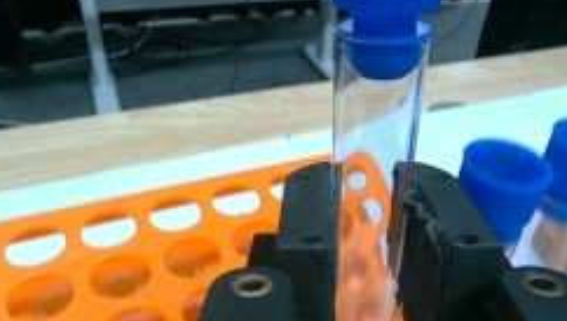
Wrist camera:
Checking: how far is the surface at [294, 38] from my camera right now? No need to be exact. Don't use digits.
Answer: two hundred eight centimetres
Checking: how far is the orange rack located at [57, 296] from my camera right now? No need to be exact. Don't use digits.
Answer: sixteen centimetres
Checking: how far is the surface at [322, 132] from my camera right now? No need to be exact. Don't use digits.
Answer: thirty-two centimetres
